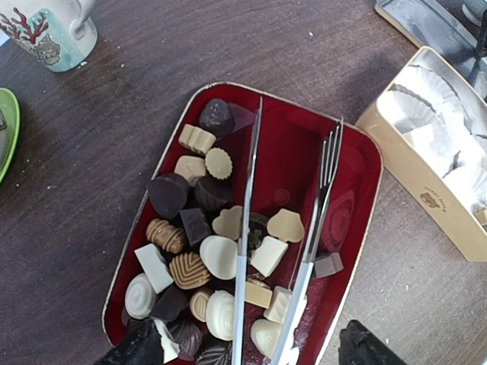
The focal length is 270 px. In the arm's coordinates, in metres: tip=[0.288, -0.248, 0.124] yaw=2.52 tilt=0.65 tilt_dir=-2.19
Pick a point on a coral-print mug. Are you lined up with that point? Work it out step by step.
Coral-print mug: at (43, 26)
Where the gripper would land, going straight down: (250, 300)
Gap right in the image ≈ -0.194 m
Gap up in the image ≈ 0.219 m
Image right, in the arm's axes = (cos(yaw), sin(yaw)) = (cos(2.52), sin(2.52)) = (-0.813, 0.582)
Image up, in the arm's axes = (-sin(yaw), cos(yaw)) = (-0.582, -0.813)
Move = gap right · image right + gap up · image up = -0.194 · (-0.813, 0.582) + 0.219 · (-0.582, -0.813) = (0.030, -0.291) m
New position = tip + move = (0.288, -0.248) + (0.030, -0.291) = (0.318, -0.539) m
Distance to move = √(0.030² + (-0.291)²) = 0.293 m
Lined up (within 0.02 m)? 0.293 ≥ 0.02, so no
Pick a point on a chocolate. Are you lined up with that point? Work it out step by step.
Chocolate: at (213, 256)
Where the gripper would land, going straight down: (250, 300)
Gap right in the image ≈ -0.027 m
Gap up in the image ≈ 0.030 m
Image right, in the arm's axes = (cos(yaw), sin(yaw)) = (cos(2.52), sin(2.52)) = (-0.813, 0.582)
Image up, in the arm's axes = (-sin(yaw), cos(yaw)) = (-0.582, -0.813)
Move = gap right · image right + gap up · image up = -0.027 · (-0.813, 0.582) + 0.030 · (-0.582, -0.813) = (0.004, -0.040) m
New position = tip + move = (0.288, -0.248) + (0.004, -0.040) = (0.292, -0.288) m
Distance to move = √(0.004² + (-0.040)²) = 0.040 m
Lined up (within 0.02 m)? 0.040 ≥ 0.02, so no
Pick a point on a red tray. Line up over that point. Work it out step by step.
Red tray: at (363, 167)
Where the gripper would land, going straight down: (250, 300)
Gap right in the image ≈ 0.094 m
Gap up in the image ≈ 0.103 m
Image right, in the arm's axes = (cos(yaw), sin(yaw)) = (cos(2.52), sin(2.52)) = (-0.813, 0.582)
Image up, in the arm's axes = (-sin(yaw), cos(yaw)) = (-0.582, -0.813)
Move = gap right · image right + gap up · image up = 0.094 · (-0.813, 0.582) + 0.103 · (-0.582, -0.813) = (-0.136, -0.029) m
New position = tip + move = (0.288, -0.248) + (-0.136, -0.029) = (0.152, -0.277) m
Distance to move = √((-0.136)² + (-0.029)²) = 0.139 m
Lined up already (within 0.02 m)? 0.139 ≥ 0.02, so no
